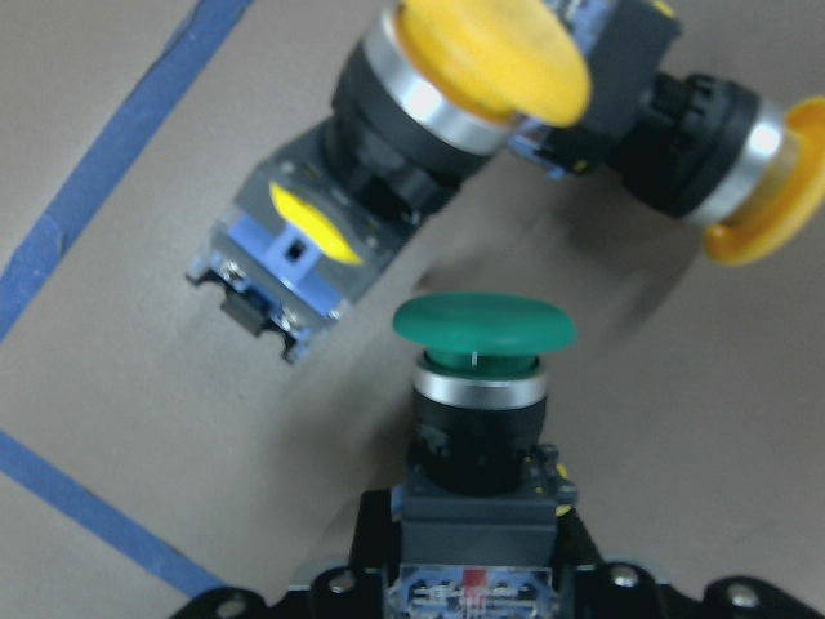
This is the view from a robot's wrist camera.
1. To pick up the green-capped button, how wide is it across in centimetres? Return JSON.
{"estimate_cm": 1.7}
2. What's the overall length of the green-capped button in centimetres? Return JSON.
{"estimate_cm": 3.7}
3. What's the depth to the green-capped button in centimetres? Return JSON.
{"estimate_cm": 11.5}
